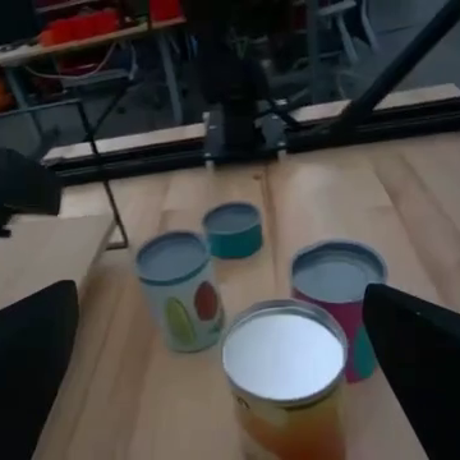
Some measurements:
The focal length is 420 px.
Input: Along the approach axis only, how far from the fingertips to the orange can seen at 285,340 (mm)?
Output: Still 95 mm.
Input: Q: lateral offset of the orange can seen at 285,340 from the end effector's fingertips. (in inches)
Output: Around 1.6 in to the right.
